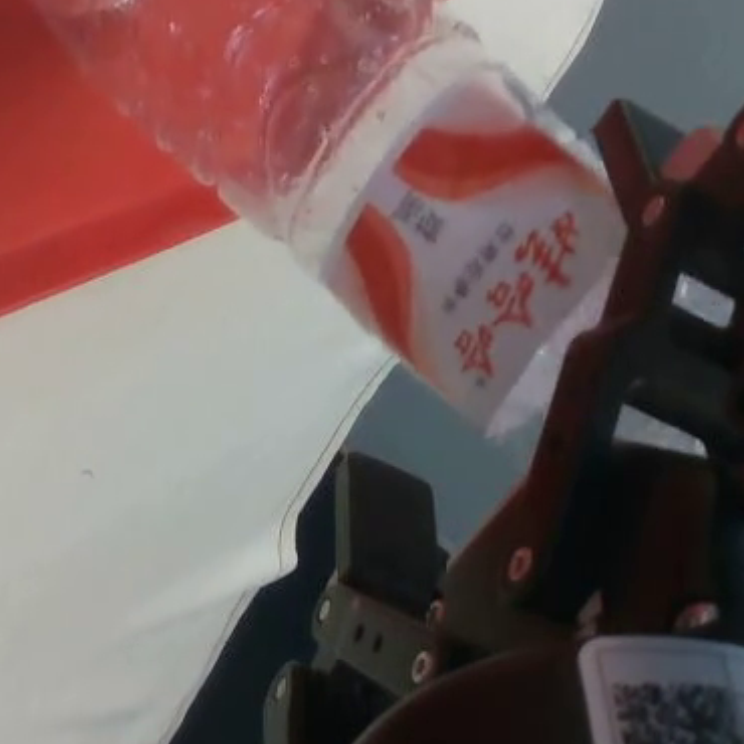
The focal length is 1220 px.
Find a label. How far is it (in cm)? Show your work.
Position in the image: (481, 234)
Edge pixels: (391, 345), (558, 141)
Size in the image = √((558 − 391)² + (345 − 141)²) = 264 px
Physical size ≈ 5.1 cm
Distance = focal length × physical size ÷ size in the image = 1220 × 5.1 ÷ 264 = 23.6 cm
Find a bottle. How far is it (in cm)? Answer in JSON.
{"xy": [346, 117], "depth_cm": 23.9}
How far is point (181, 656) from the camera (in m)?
0.89
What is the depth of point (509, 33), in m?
0.54
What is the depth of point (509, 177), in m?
0.23
